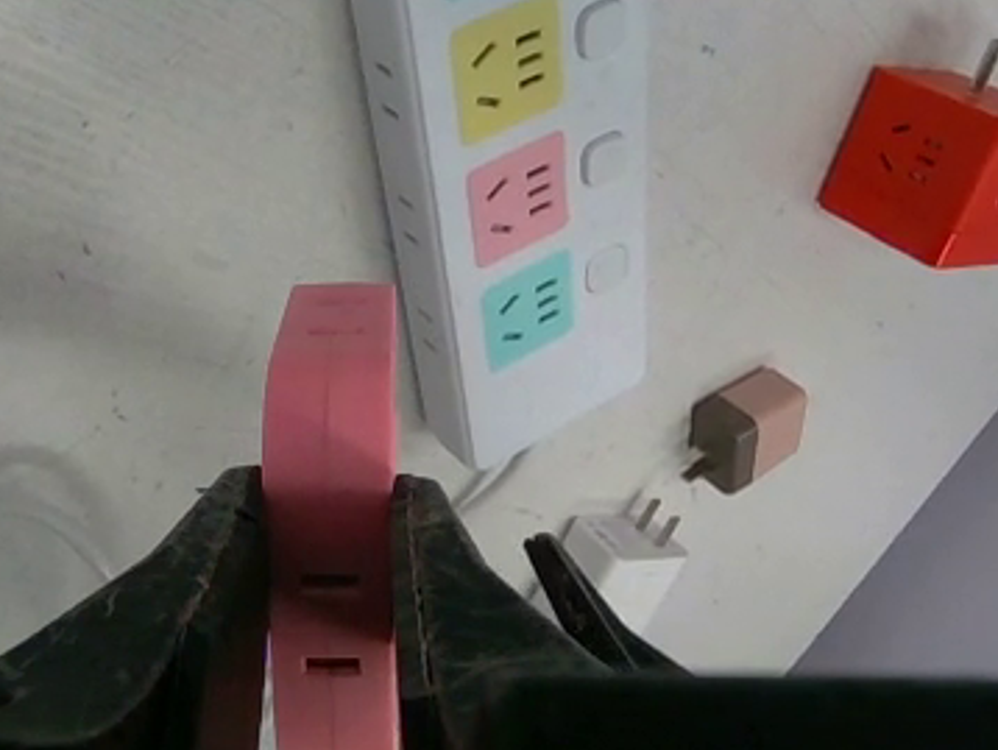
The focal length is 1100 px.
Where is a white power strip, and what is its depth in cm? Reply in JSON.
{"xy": [503, 59], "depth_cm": 28.8}
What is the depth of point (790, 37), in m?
0.384
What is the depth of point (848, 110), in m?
0.424
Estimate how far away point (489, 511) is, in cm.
44.6
